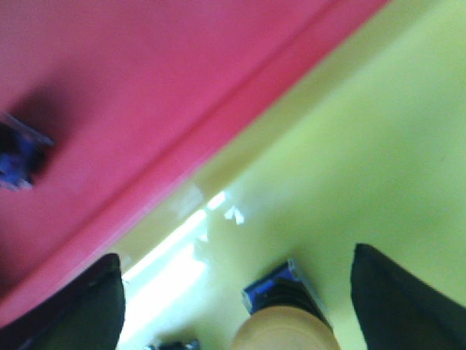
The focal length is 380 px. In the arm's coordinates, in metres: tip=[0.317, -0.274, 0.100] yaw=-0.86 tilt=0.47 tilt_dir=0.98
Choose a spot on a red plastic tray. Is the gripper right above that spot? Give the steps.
Red plastic tray: pixel (139, 87)
Spot straight below the gripper: (263, 250)
Gap right in the picture ≈ -0.065 m
Gap up in the picture ≈ 0.089 m
Picture right, in the arm's axes = (cos(yaw), sin(yaw)) = (cos(-0.86), sin(-0.86)) = (0.652, -0.758)
Picture up, in the arm's axes = (-sin(yaw), cos(yaw)) = (0.758, 0.652)
Move = gap right × picture right + gap up × picture up = -0.065 × (0.652, -0.758) + 0.089 × (0.758, 0.652) = (0.025, 0.107) m
Target = tip + move = (0.317, -0.274) + (0.025, 0.107) = (0.342, -0.167) m
Length of the move = √(0.025² + 0.107²) = 0.110 m
Lined up (within 0.02 m)? 0.110 ≥ 0.02, so no
